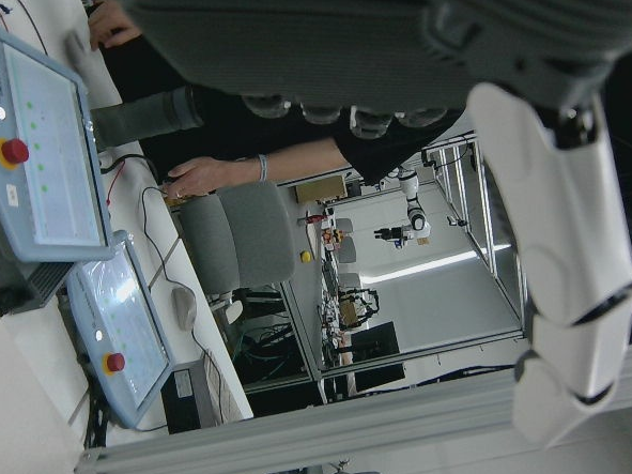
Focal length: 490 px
### how far away is the point at x=600, y=0 from the camera in this shot
[m]
0.061 m.

### how far away is the point at x=117, y=217 from the camera in this shot
[m]
0.943 m.

### how far away is the point at x=418, y=414 from the camera in this shot
[m]
0.562 m.

### how far away is the point at x=231, y=244 from the camera in this shot
[m]
1.931 m.

